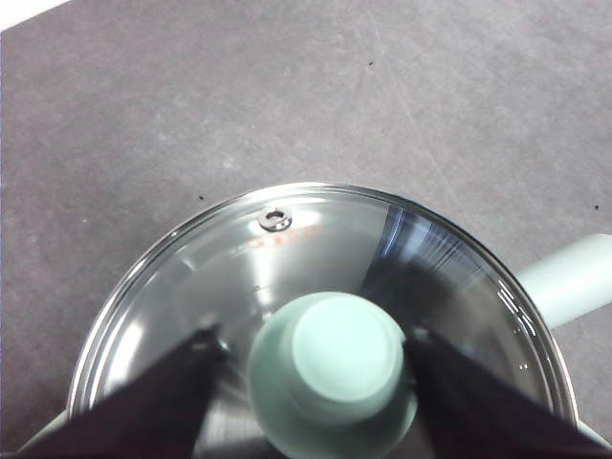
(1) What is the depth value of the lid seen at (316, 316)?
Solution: 0.108 metres
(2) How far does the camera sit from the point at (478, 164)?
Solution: 0.379 metres
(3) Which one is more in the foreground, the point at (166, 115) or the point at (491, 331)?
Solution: the point at (491, 331)
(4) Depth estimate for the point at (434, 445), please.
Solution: 0.101 metres
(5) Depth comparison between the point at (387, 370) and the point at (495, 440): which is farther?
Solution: the point at (387, 370)
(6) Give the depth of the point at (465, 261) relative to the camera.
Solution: 0.166 metres
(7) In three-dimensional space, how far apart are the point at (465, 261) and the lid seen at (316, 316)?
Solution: 0.081 metres
